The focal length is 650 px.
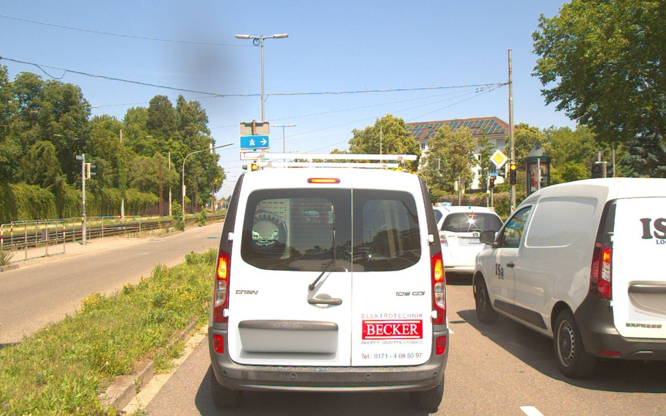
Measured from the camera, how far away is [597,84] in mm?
45470

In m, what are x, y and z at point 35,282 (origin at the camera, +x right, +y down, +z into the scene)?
(-6.26, 1.49, 13.51)

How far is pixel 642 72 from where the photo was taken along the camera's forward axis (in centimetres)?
4069

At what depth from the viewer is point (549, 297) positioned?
6525 mm

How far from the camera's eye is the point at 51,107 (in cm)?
6367

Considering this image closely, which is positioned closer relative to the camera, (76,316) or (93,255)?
(76,316)

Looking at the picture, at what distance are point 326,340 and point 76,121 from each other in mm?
67776

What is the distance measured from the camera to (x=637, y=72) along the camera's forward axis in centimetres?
4065

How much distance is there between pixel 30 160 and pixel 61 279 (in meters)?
45.3

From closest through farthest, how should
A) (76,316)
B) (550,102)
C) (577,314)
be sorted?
(577,314) → (76,316) → (550,102)

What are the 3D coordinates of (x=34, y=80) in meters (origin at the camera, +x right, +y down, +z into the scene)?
(-30.27, -12.31, 64.94)

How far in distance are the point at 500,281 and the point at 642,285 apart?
2.75 meters

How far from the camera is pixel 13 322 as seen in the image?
867 cm

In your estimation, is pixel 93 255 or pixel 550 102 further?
pixel 550 102

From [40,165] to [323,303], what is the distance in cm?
5581

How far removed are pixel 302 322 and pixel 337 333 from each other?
242mm

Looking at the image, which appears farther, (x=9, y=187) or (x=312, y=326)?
(x=9, y=187)

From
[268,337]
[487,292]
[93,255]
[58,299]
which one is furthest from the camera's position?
[93,255]

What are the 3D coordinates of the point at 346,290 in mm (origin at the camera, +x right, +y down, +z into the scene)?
(91, 536, 4403)

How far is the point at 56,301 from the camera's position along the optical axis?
10550mm

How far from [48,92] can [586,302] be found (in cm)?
6801

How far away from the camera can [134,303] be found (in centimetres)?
887

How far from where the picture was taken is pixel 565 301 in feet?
21.0
